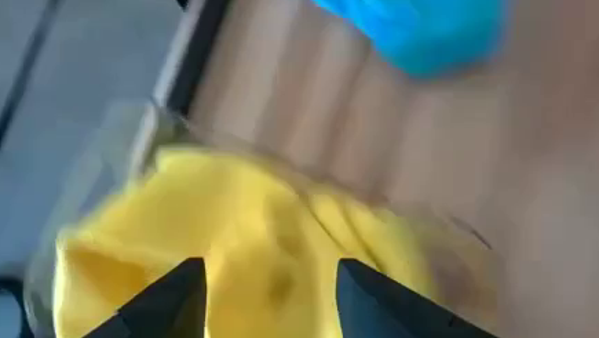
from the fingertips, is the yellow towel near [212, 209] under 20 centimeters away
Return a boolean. True
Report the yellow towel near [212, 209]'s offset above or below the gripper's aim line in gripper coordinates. Down by 4.0 centimeters
